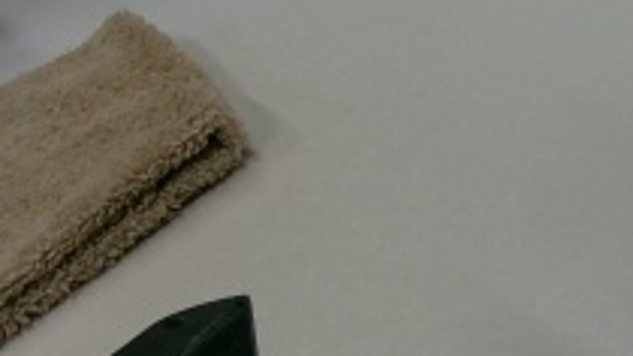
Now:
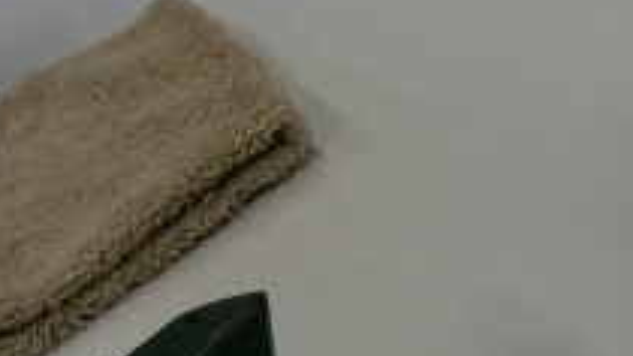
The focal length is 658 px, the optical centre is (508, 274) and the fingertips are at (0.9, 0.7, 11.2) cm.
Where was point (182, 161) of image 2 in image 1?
[120, 165]
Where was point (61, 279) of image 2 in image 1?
[4, 278]
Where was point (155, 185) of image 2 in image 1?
[94, 188]
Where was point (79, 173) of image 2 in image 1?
[29, 181]
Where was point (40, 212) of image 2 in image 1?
out of view
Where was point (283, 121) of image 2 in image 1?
[217, 125]
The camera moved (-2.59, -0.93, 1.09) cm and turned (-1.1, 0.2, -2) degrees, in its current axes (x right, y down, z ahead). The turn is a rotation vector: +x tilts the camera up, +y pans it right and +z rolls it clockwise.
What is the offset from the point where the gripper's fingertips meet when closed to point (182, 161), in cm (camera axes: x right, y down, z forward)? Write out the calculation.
Same point in image 1: (120, 165)
Lens distortion: small
With the camera's turn undone = (120, 165) rotated by (1.1, -0.2, 2) degrees = (120, 138)
Parallax in x = 120 - 182 = -62 px
Pixels from centre = 120 - 508 = -388 px
Depth = (focal length × move right - pixels from centre × move ahead) / parallax = (658 × (-2.59) - (-388) × 1.09) / (-62) = (-1704.22 - (-422.92)) / (-62) = -1281.3 / (-62) = 20.7 cm
Right of the camera = (x - centre x) × depth / focal length = (182 - 508) × 20.7 / 658 = -10.3 cm
Down from the camera = (y - centre y) × depth / focal length = (161 - 274) × 20.7 / 658 = -3.6 cm
Offset = (right, down, depth) - fingertips = (-10.3, -3.6, 20.7) - (0.9, 0.7, 11.2) = (-11.2, -4.3, 9.5) cm
Between the fingers? no
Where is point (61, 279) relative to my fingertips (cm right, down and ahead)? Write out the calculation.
Same point in image 1: (4, 278)
Lens distortion: small
With the camera's turn undone = (4, 278) rotated by (1.1, -0.2, 2) degrees = (1, 248)
Parallax in x = 1 - 61 = -60 px
Pixels from centre = 1 - 508 = -507 px
Depth = (focal length × move right - pixels from centre × move ahead) / parallax = (658 × (-2.59) - (-507) × 1.09) / (-60) = (-1704.22 - (-552.63)) / (-60) = -1151.59 / (-60) = 19.2 cm
Right of the camera ≈ -13.2 cm
Down from the camera ≈ 0.1 cm
Offset = (right, down, depth) - fingertips = (-13.2, 0.1, 19.2) - (0.9, 0.7, 11.2) = (-14.1, -0.6, 8.0) cm
Between the fingers? no
